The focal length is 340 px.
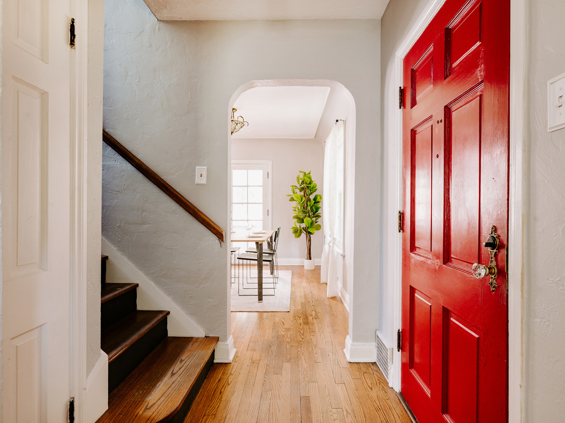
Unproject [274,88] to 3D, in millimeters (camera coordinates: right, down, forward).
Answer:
(-95, -1458, 3988)

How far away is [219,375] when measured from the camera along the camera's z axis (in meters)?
2.24

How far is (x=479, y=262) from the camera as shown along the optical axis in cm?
116

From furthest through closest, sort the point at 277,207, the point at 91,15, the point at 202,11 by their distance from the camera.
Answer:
the point at 277,207
the point at 202,11
the point at 91,15

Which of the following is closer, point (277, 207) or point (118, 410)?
point (118, 410)

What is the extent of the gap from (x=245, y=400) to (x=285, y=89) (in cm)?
329

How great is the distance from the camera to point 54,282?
4.18 feet

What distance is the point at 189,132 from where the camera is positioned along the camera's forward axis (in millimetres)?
2421

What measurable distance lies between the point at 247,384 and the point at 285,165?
16.7 feet

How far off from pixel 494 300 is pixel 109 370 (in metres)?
1.75

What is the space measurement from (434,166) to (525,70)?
65cm

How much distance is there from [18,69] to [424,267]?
70.6 inches

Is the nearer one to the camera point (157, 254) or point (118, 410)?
point (118, 410)

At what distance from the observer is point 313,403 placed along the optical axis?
1.91 meters

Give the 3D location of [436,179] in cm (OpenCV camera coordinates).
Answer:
(69, -14, 150)

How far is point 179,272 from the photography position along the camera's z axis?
2.44 meters

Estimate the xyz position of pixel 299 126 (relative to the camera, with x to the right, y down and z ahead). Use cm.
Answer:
(30, -147, 584)

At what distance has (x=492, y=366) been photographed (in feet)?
3.54

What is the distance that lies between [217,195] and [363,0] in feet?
5.30

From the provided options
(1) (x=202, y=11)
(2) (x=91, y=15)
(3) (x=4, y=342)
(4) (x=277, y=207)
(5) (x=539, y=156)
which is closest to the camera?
(5) (x=539, y=156)

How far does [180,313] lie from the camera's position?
96.1 inches

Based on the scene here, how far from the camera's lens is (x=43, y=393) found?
123 centimetres

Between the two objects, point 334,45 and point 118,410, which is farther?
point 334,45
